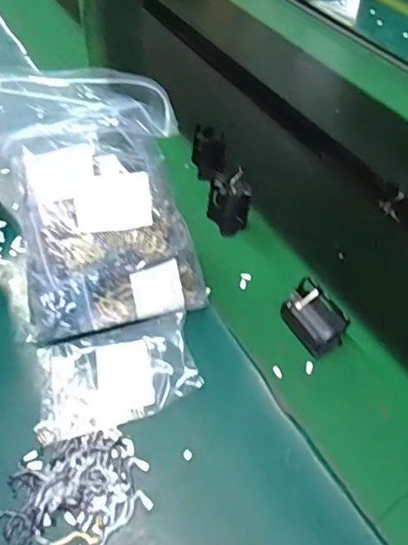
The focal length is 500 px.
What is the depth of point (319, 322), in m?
0.517
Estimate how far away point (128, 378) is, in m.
0.467
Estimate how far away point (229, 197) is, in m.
0.618
